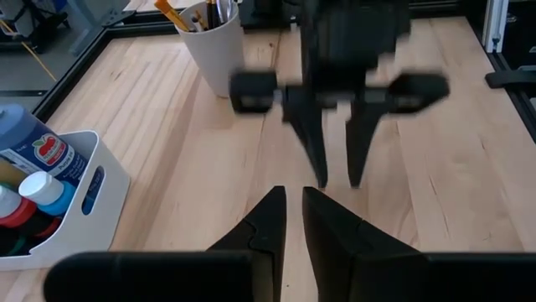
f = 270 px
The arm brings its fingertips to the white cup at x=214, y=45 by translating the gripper 86 mm left, 67 mm up and 295 mm forward.
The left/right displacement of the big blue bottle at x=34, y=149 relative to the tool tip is 247 mm left.
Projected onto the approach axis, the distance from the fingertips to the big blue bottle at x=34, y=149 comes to 157 mm.
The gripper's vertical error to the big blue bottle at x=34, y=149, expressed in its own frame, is 33 mm down.
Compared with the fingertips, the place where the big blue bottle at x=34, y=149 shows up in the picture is higher.
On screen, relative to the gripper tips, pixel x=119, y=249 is lower.
